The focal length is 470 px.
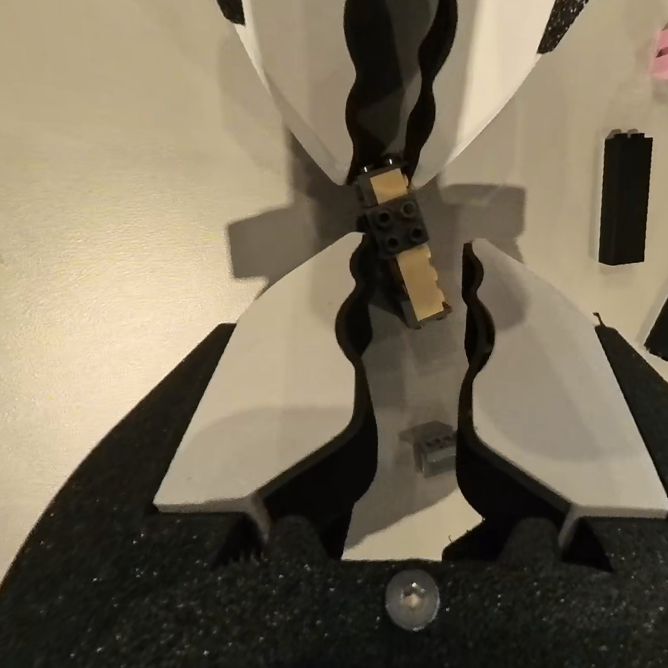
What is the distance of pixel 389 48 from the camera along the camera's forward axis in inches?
5.39

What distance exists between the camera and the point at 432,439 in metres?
0.182

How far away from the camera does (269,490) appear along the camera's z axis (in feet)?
0.227

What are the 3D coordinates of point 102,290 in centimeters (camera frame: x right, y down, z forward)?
(-6.5, -1.4, 15.1)

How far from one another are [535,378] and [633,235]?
0.412 feet

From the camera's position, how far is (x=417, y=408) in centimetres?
18.0

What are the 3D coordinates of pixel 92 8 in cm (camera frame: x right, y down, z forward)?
(-6.2, -8.6, 12.6)

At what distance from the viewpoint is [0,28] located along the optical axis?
0.126 m

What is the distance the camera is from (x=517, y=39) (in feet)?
0.305

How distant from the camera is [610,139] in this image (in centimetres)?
15.3

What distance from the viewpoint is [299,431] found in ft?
0.250

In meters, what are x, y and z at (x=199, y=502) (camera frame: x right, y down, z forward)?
(-0.017, 0.022, 0.070)

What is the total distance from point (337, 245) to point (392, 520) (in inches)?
4.91

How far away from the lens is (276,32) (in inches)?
3.78
